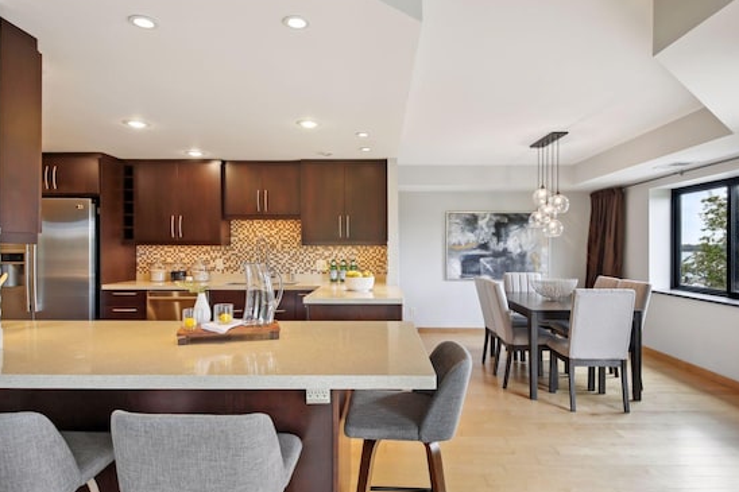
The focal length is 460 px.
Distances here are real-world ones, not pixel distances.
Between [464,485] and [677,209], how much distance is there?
4.52 meters

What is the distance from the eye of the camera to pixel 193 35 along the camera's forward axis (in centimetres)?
192

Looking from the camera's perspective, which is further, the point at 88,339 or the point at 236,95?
the point at 236,95

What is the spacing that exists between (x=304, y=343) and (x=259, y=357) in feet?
0.92

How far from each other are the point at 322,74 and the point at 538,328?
3113 mm

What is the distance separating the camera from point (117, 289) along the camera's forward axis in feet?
14.7

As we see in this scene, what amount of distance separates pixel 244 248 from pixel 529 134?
10.7 ft

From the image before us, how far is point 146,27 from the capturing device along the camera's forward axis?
185cm

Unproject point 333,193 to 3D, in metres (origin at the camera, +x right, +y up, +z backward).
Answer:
(-0.37, 0.55, -4.84)

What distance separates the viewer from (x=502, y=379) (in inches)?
174

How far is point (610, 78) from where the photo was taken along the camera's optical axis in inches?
118

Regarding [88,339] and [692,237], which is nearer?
[88,339]

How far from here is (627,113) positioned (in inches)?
149

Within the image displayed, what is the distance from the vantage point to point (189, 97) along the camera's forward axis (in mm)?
2771

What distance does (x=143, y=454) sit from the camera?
3.93ft

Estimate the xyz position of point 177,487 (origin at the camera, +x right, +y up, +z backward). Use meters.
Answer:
(-0.50, -0.63, -1.21)

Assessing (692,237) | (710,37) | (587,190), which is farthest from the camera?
(587,190)

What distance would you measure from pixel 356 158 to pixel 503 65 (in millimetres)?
2227

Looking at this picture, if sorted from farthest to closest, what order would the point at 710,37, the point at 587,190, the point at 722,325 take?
the point at 587,190 → the point at 722,325 → the point at 710,37

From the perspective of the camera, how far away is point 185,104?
2.91 metres

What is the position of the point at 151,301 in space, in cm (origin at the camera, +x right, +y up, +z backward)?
(-214, -54, -455)

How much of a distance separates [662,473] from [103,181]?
16.6ft

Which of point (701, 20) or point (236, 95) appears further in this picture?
point (236, 95)
